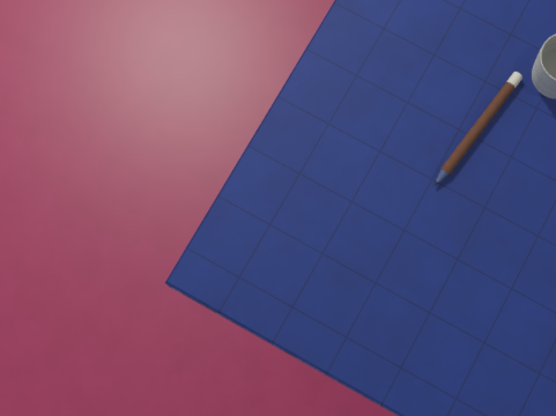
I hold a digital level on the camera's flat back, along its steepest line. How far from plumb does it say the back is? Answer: Approximately 78 degrees
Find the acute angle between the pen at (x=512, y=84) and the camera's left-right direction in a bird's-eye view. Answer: Approximately 52 degrees
